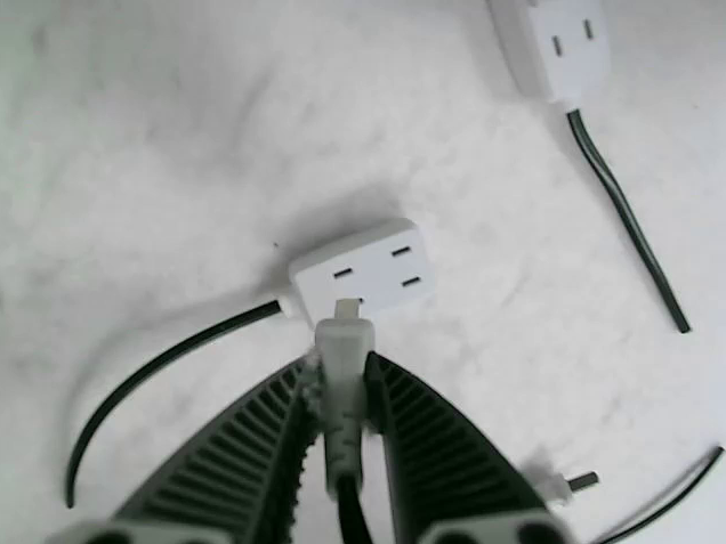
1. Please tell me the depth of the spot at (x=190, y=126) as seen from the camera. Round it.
The depth is 17 centimeters.
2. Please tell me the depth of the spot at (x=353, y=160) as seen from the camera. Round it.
The depth is 18 centimeters.
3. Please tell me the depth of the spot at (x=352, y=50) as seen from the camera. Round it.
The depth is 17 centimeters.
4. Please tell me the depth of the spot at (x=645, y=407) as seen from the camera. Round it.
The depth is 25 centimeters.
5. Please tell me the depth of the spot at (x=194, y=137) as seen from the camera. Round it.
The depth is 17 centimeters.
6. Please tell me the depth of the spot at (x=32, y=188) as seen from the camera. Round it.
The depth is 16 centimeters.
